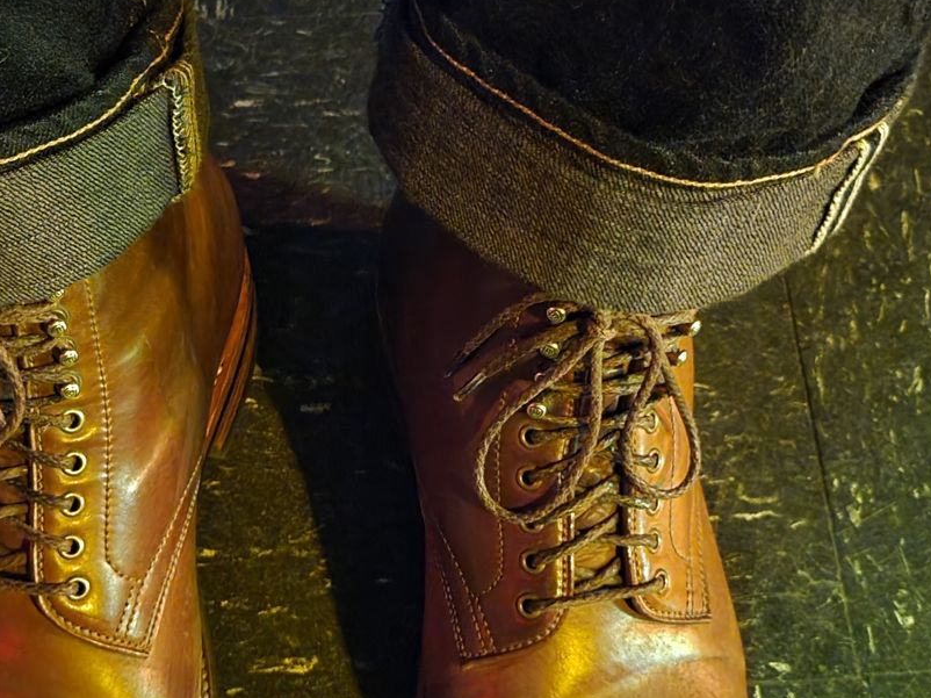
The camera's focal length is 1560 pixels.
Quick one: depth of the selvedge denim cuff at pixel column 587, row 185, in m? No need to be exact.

0.41 m

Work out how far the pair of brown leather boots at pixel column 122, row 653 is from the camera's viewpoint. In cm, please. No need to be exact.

54 cm

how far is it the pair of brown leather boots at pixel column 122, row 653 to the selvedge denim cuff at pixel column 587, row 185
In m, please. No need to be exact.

0.23 m

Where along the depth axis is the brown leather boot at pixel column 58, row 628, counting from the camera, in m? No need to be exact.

0.53 m

